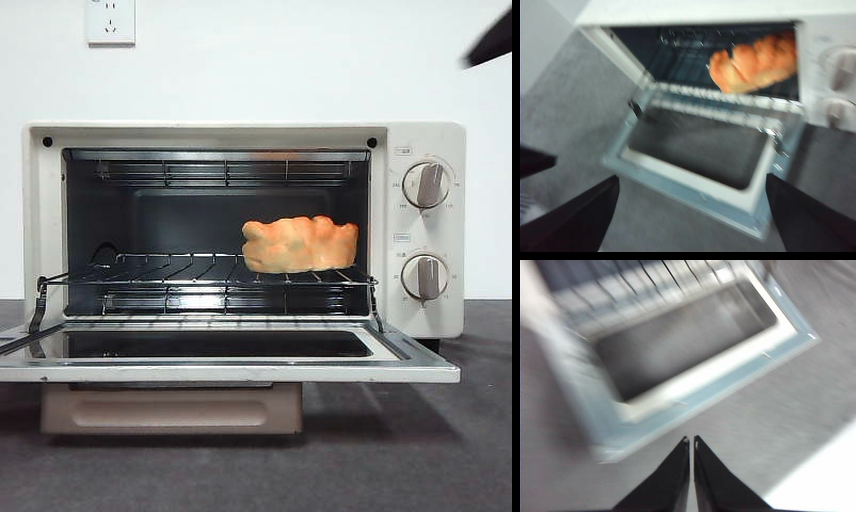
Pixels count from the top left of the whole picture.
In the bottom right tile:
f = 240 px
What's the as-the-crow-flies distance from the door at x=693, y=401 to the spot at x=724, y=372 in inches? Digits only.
2.0

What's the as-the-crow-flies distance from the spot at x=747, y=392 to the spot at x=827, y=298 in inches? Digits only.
9.2

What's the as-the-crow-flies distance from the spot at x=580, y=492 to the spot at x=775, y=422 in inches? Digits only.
9.4

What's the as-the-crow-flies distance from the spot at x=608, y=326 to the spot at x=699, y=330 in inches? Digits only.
4.7

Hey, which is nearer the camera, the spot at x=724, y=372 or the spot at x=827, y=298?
spot at x=724, y=372

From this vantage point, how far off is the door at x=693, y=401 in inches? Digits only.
9.7

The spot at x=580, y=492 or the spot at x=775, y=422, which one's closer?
spot at x=580, y=492

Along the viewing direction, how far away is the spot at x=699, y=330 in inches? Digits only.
12.8

